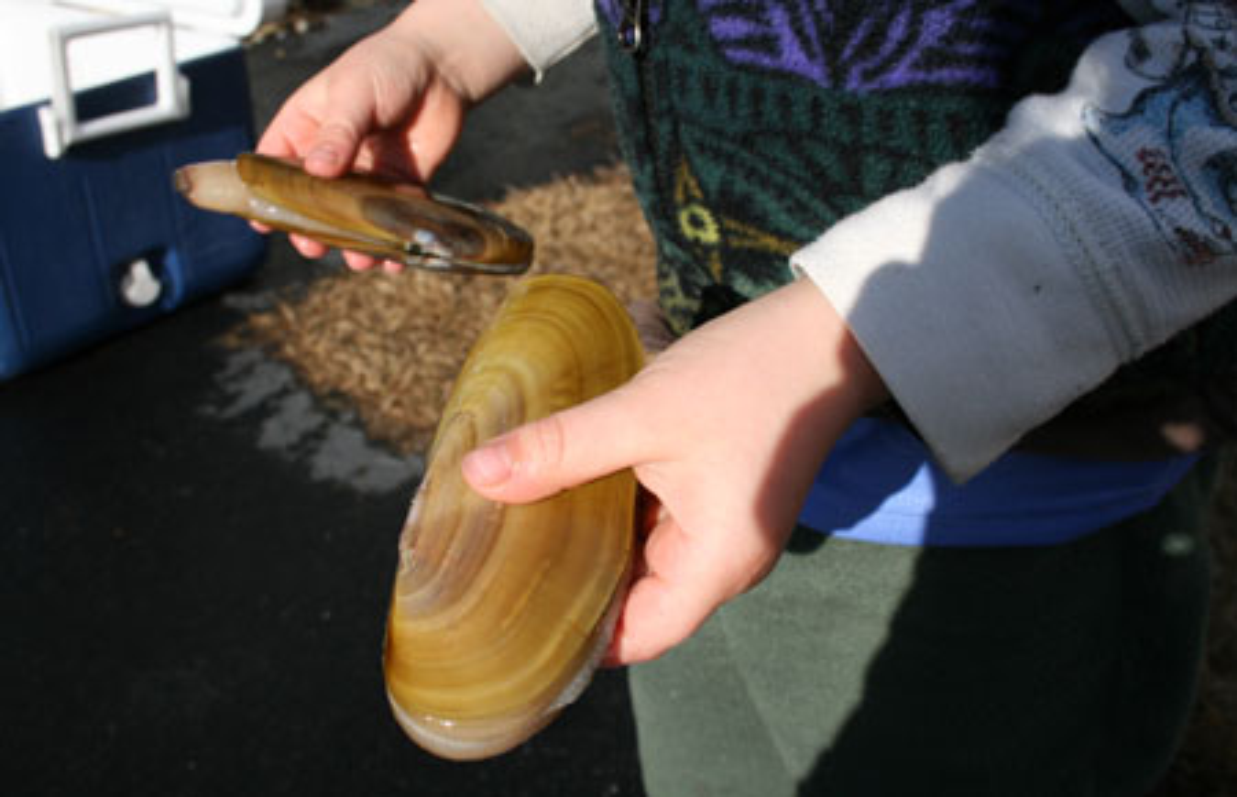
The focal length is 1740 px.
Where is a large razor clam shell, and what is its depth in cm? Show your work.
Position in the image: (512, 562)
Endpoints: (463, 754), (567, 281)
Size in the image = √((567 − 463)² + (754 − 281)²) = 484 px
Real size ≈ 14.2 cm
Distance from the camera = focal length × real size ÷ size in the image = 1740 × 14.2 ÷ 484 = 51.0 cm
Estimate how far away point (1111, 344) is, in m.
0.472
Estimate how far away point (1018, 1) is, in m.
0.511
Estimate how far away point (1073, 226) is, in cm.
46.3
